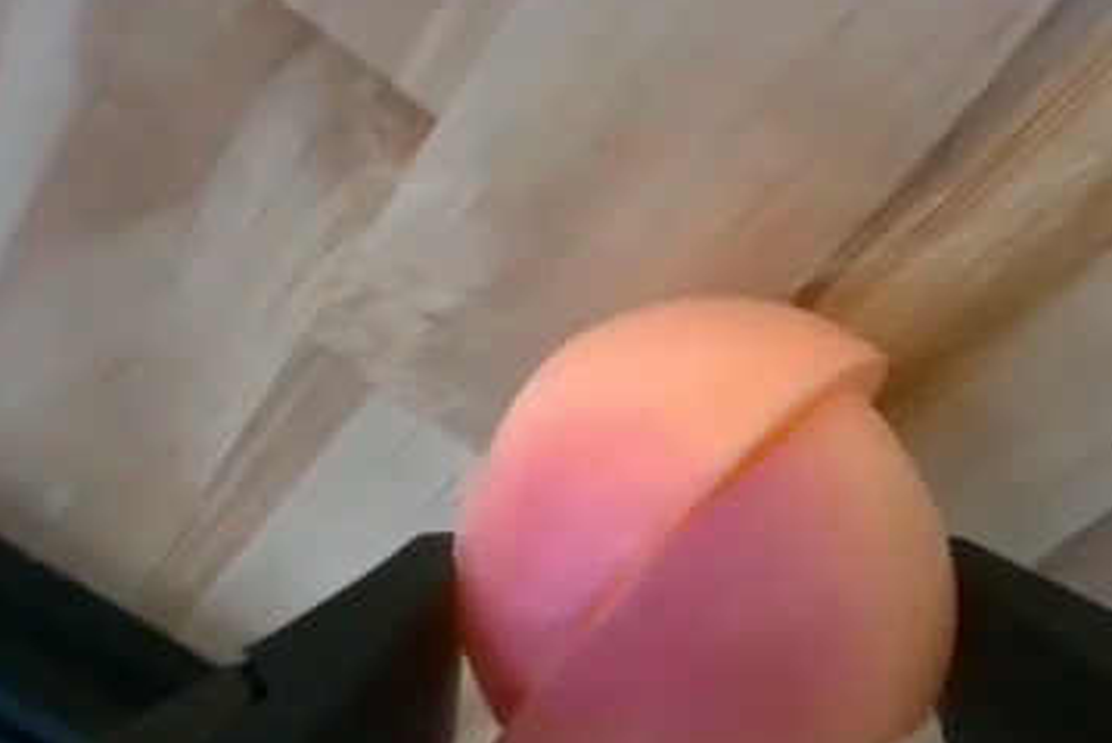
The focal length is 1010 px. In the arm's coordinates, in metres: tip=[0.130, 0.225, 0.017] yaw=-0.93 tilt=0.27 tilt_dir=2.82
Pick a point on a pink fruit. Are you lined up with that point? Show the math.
Pink fruit: pixel (703, 551)
Where the gripper would land: (691, 578)
Gap right in the picture ≈ 0.003 m
Gap up in the picture ≈ 0.019 m
Picture right, in the arm's axes = (cos(yaw), sin(yaw)) = (cos(-0.93), sin(-0.93)) = (0.598, -0.802)
Picture up, in the arm's axes = (-sin(yaw), cos(yaw)) = (0.802, 0.598)
Move = gap right · picture right + gap up · picture up = 0.003 · (0.598, -0.802) + 0.019 · (0.802, 0.598) = (0.017, 0.009) m
Goal = tip + move = (0.130, 0.225) + (0.017, 0.009) = (0.147, 0.234) m
Distance to move = √(0.017² + 0.009²) = 0.019 m
Lined up (within 0.02 m)? 0.019 < 0.02, so yes
